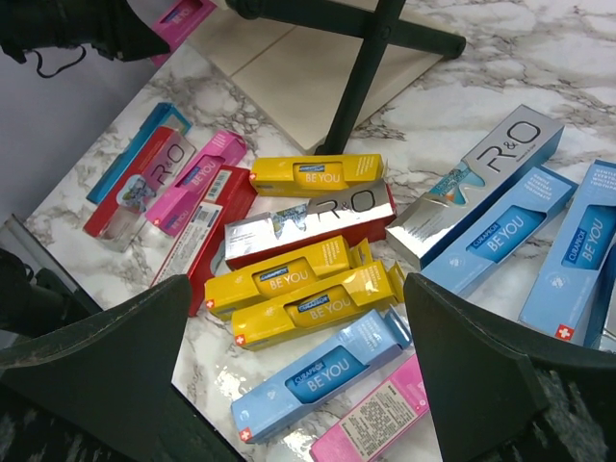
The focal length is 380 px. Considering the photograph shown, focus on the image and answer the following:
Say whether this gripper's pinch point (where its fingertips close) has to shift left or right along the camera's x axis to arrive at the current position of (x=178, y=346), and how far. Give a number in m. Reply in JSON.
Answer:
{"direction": "left", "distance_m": 0.041}

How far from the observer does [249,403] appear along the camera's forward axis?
334 millimetres

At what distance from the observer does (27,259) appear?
608 mm

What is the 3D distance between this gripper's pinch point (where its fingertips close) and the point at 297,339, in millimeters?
250

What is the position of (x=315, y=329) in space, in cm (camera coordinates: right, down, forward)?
(0.5, 9.4, 36.8)

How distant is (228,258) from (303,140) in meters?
0.17

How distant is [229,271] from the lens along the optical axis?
1.466 feet

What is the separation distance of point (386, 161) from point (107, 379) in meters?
0.40

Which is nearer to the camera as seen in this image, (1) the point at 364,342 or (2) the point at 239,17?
(1) the point at 364,342

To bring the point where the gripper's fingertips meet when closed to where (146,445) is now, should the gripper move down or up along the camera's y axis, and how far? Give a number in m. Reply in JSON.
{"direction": "down", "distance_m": 0.042}

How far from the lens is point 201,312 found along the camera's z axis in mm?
440

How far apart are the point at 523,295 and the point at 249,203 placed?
0.32 meters

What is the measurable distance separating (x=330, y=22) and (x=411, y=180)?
181mm

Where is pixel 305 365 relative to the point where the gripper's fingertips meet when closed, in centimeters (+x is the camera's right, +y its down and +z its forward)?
(0.2, 9.7, 18.4)

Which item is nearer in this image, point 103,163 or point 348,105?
point 348,105

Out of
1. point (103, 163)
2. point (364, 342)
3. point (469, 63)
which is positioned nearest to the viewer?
point (364, 342)

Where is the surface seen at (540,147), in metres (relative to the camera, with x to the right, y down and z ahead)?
(0.210, -0.078, 0.342)

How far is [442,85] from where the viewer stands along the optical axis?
46.8cm

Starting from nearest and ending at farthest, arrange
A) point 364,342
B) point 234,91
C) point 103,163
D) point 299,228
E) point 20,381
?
point 20,381
point 364,342
point 299,228
point 234,91
point 103,163

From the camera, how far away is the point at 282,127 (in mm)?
496

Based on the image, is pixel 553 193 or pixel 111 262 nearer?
pixel 553 193

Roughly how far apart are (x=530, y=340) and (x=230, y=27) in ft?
2.38

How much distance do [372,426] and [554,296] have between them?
173 millimetres

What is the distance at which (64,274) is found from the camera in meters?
0.56

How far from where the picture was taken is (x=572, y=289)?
28.6cm

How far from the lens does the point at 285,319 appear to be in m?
0.36

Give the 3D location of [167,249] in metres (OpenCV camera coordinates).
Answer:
(-0.191, 0.022, 0.506)
